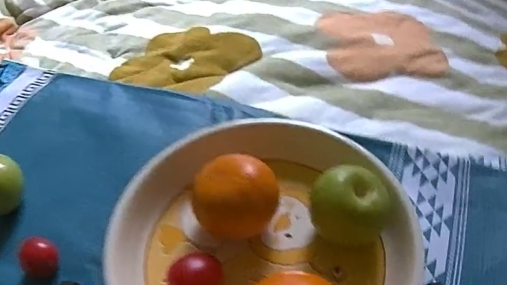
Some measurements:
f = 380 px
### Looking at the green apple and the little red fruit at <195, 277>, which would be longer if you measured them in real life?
The green apple.

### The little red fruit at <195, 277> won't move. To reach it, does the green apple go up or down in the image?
Down.

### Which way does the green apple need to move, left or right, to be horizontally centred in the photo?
Left.

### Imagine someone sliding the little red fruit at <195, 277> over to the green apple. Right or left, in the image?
Right.

